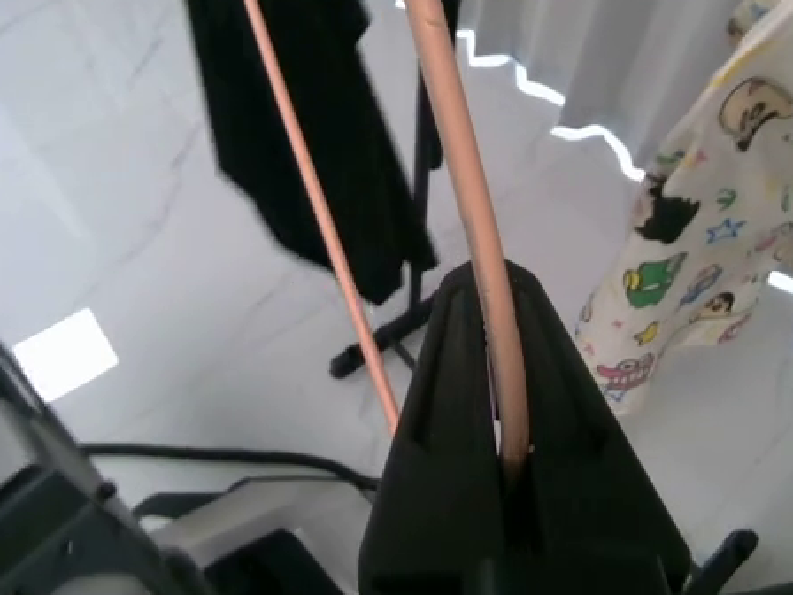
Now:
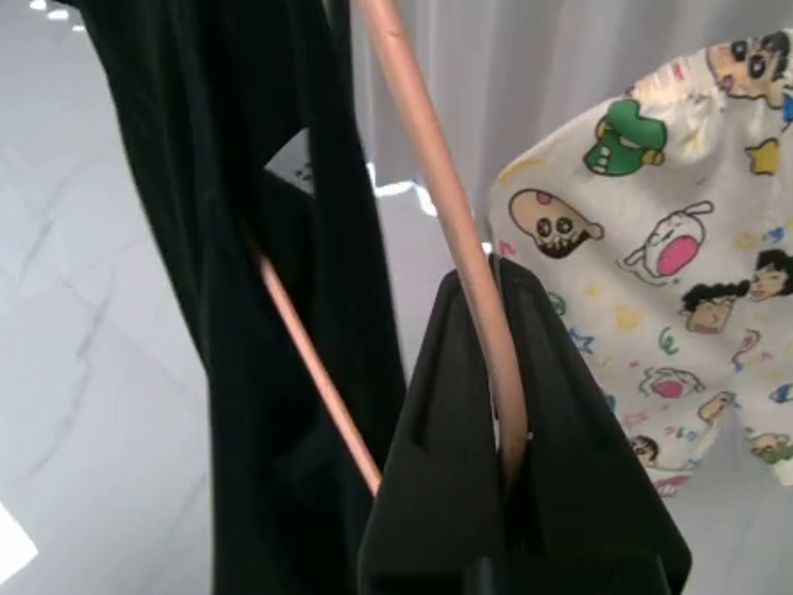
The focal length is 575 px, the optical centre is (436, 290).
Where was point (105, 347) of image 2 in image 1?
[195, 166]
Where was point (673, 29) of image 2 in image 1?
out of view
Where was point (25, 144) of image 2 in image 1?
out of view
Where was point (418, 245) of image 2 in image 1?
[504, 123]
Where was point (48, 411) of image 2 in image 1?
[140, 213]
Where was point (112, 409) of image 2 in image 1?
[195, 222]
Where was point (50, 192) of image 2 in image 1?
[159, 13]
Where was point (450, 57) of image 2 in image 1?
out of view
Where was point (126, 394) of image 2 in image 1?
[209, 210]
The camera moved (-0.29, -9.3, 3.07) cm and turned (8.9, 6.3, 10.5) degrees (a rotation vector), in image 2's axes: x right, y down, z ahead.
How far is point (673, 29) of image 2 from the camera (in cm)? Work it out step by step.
In image 1: out of view, so can't triangulate
Estimated depth ≈ 91.8 cm
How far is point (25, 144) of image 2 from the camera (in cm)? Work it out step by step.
In image 1: out of view, so can't triangulate
Estimated depth ≈ 171.0 cm
